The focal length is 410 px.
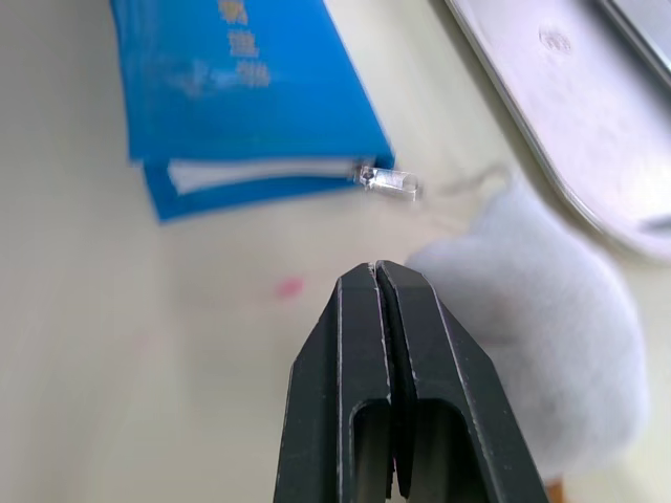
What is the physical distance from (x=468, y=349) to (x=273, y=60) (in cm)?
13.0

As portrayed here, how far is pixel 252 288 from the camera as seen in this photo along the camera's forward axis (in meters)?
0.132

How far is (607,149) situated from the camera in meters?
0.227

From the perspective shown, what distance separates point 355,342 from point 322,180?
0.098 meters

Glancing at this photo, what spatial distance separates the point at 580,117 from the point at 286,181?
0.184 meters

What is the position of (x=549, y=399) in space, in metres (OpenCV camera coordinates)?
(0.041, 0.030, 0.079)

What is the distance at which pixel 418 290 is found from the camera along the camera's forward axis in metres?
0.074

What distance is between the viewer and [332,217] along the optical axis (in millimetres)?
151

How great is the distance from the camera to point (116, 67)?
15.2 centimetres

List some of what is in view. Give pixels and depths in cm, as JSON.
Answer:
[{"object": "white fluffy tuft", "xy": [545, 315], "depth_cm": 8.4}]

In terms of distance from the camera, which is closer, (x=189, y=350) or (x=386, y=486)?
(x=386, y=486)

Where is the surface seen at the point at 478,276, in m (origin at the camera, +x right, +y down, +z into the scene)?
(0.032, 0.007, 0.093)

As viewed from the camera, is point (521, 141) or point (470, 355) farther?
point (521, 141)

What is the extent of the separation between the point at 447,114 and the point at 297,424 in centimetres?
17.3

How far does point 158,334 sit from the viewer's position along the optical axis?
0.388 feet

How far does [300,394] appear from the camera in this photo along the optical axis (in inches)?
2.35

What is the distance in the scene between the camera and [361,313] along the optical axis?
0.070 metres
